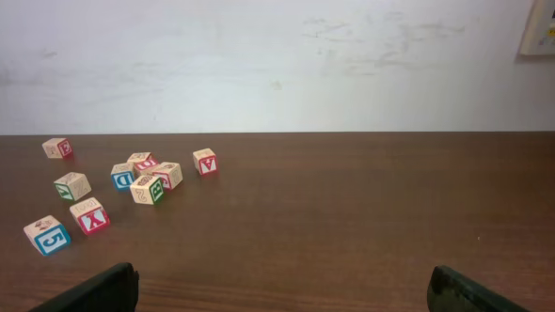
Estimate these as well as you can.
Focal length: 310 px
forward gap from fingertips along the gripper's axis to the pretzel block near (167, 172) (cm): 33
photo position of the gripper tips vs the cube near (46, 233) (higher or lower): lower
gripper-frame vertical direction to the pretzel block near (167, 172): down
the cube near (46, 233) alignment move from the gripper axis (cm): left 27, down 14
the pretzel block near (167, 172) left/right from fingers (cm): left 17
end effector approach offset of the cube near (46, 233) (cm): 21
